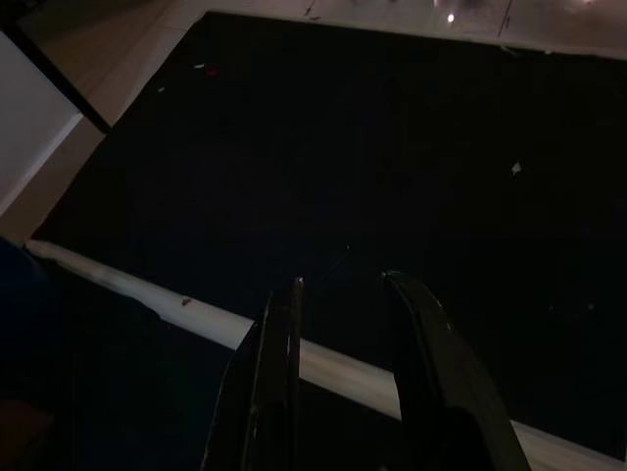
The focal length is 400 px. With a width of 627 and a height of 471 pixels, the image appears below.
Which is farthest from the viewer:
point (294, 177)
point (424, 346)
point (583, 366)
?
point (294, 177)

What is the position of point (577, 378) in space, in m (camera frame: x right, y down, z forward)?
(0.450, 0.251, 0.678)

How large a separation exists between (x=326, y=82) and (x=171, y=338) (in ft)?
2.464

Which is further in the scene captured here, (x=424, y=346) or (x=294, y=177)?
(x=294, y=177)

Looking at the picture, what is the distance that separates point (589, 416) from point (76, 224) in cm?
114.7

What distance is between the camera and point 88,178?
3.497 ft

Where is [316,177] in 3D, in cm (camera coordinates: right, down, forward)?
(0.9, -12.6, 94.5)

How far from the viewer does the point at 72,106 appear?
1038 millimetres

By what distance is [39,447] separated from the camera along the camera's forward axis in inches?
30.47

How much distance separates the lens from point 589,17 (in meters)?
1.053

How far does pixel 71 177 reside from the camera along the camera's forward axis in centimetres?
107.3

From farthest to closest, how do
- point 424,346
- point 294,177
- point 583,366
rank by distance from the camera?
point 294,177
point 583,366
point 424,346

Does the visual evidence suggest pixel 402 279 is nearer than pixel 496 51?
Yes

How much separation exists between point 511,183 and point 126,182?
3.050ft

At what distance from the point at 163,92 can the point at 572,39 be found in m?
1.122

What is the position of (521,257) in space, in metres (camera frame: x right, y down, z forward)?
(0.410, 0.053, 0.784)

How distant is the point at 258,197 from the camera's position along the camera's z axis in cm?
94.6

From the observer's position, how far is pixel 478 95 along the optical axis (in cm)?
98.5

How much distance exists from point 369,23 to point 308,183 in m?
0.584

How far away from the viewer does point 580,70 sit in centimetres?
97.5

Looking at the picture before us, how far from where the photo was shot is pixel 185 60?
1231mm

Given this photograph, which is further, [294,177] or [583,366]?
[294,177]

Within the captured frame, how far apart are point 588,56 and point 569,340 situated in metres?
0.727
